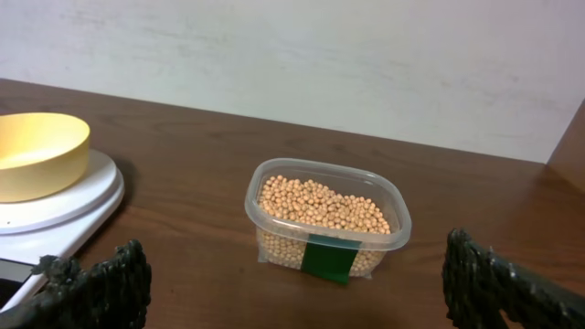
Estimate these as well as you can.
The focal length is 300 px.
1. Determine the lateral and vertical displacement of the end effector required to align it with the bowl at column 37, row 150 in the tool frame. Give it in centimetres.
Left by 28.5 centimetres; down by 5.3 centimetres.
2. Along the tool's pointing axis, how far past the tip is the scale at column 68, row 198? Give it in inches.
6.9 inches.
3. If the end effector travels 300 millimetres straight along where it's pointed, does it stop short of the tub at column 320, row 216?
Nope.
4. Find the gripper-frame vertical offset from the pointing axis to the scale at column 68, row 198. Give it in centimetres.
Down by 8.1 centimetres.
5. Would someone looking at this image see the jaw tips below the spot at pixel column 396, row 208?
Yep.
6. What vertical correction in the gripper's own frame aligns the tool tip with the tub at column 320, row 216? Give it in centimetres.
Down by 9.9 centimetres.
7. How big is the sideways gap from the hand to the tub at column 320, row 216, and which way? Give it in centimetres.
Right by 2.9 centimetres.
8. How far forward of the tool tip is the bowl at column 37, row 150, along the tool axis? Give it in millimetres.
233 millimetres.
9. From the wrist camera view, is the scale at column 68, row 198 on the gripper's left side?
Yep.
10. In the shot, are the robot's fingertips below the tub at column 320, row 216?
Yep.
